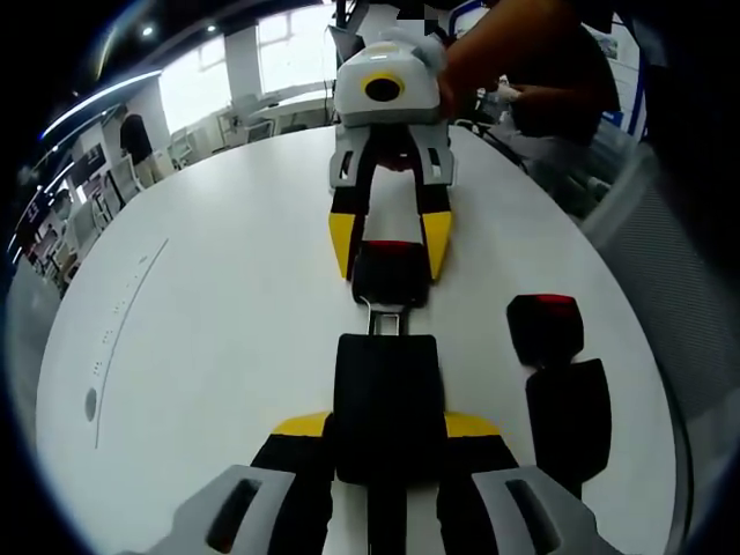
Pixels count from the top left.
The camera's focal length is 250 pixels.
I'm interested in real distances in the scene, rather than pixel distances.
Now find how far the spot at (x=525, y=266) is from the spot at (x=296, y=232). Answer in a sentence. The actual distance between the spot at (x=296, y=232) and the spot at (x=525, y=266) is close to 22.2 cm.
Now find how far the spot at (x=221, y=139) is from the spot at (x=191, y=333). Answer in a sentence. The actual distance between the spot at (x=191, y=333) and the spot at (x=221, y=139) is close to 470.6 cm.
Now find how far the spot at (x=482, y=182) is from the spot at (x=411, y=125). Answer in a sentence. The actual distance between the spot at (x=411, y=125) and the spot at (x=482, y=182) is close to 17.8 cm.
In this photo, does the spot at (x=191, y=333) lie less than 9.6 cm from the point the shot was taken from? no
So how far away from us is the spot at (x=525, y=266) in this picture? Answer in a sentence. The spot at (x=525, y=266) sits 19.5 cm from the camera.
